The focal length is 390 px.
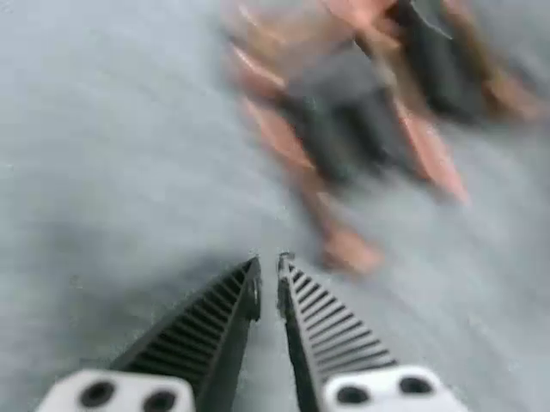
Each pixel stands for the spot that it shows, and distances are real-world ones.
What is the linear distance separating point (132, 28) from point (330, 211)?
0.465 feet

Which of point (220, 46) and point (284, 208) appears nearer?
point (284, 208)

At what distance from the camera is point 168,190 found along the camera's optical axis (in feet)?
0.570

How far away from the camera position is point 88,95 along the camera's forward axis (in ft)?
0.643

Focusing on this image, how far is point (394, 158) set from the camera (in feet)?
0.518

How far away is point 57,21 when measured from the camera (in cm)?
21.3

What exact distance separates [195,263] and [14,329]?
0.087 meters

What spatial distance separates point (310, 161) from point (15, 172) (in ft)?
0.482

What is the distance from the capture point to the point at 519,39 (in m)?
0.161

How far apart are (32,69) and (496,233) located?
0.775 ft

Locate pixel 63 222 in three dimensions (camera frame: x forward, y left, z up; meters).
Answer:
(0.180, 0.098, -0.007)

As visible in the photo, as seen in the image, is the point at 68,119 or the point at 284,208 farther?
the point at 68,119

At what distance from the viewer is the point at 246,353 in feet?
0.486

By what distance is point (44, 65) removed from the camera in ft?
0.678

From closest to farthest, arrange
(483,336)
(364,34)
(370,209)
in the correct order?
(483,336) < (370,209) < (364,34)

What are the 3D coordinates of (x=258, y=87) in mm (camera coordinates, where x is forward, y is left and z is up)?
(179, 8, 55)

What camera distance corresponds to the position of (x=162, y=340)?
9.2cm

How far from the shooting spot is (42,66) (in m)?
0.207

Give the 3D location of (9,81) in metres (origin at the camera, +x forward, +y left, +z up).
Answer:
(0.208, 0.143, 0.067)

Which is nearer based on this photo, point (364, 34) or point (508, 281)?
point (508, 281)

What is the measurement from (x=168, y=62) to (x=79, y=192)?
7.6cm

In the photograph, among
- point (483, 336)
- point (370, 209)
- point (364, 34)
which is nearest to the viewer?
point (483, 336)

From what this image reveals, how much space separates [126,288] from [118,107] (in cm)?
8.8
